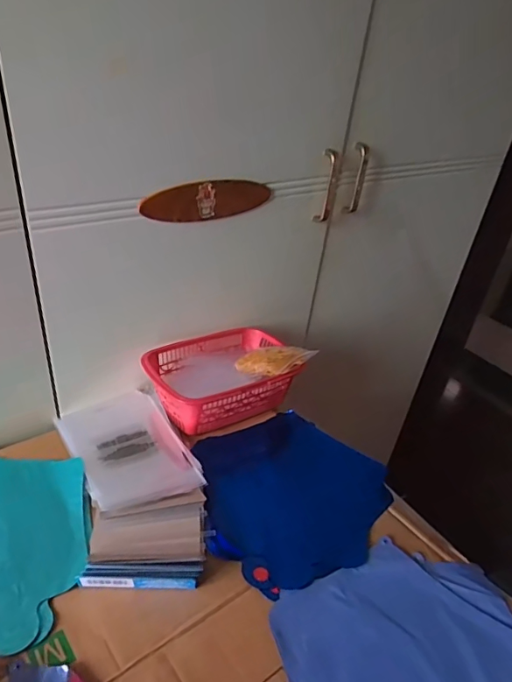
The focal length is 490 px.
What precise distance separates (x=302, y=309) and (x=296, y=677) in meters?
0.575

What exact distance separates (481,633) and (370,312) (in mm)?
990

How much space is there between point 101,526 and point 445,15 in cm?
108.0

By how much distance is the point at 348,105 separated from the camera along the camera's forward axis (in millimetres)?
721

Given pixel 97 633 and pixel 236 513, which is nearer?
pixel 97 633

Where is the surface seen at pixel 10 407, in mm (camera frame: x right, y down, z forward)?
(-339, 92, 655)

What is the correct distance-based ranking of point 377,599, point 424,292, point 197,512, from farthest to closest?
point 424,292, point 197,512, point 377,599

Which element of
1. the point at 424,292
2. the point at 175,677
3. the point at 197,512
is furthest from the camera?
the point at 424,292

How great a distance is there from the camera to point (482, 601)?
52.1 centimetres

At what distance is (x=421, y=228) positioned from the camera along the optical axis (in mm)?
1304

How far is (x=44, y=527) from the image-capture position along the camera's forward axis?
510mm

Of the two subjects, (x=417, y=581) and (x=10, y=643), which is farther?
(x=417, y=581)

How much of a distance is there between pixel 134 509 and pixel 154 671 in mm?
168

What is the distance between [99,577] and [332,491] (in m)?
0.289

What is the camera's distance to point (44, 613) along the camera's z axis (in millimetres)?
437

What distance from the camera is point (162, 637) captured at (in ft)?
1.421

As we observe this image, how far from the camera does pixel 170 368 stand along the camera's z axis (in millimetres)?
730

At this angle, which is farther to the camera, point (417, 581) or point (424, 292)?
point (424, 292)

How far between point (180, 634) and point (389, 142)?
113.8 cm

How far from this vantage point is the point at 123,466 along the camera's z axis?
0.599m

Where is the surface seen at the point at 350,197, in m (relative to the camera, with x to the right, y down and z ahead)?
(0.149, -0.226, 0.809)

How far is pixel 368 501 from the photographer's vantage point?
1.971 feet

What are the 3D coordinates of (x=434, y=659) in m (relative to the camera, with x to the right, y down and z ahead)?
(0.171, 0.305, 0.459)
